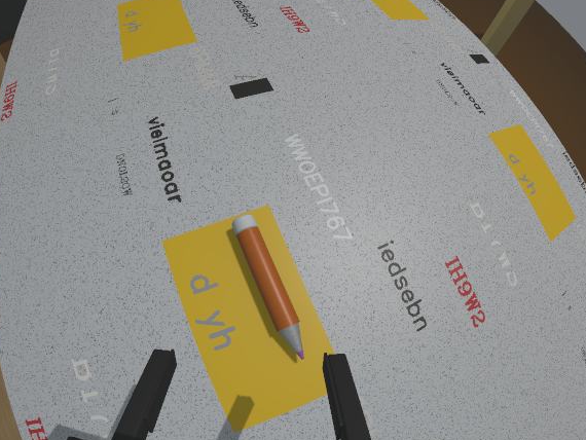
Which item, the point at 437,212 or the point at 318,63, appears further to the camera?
the point at 318,63

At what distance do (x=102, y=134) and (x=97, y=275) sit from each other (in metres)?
0.135

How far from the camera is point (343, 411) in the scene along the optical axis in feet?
0.322

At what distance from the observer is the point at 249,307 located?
0.226 meters

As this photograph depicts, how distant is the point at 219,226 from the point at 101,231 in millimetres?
98

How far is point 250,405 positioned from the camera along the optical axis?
199 mm

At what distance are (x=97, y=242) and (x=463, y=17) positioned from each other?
2.531 m

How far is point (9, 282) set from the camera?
7.70 inches

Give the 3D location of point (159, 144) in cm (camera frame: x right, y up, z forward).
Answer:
(-11.8, 6.7, 26.6)

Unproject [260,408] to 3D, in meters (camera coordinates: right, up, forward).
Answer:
(-0.021, -0.131, 0.199)

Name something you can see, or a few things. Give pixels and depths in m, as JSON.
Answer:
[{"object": "marker", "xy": [268, 281], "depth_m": 0.218}]

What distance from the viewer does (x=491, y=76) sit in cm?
39.9

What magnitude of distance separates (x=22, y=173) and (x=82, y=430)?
0.236 m

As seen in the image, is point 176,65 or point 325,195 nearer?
point 325,195

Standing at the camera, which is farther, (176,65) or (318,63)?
(318,63)

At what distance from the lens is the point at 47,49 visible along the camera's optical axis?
0.979 ft

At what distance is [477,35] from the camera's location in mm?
1707

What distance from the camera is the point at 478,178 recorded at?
0.309m
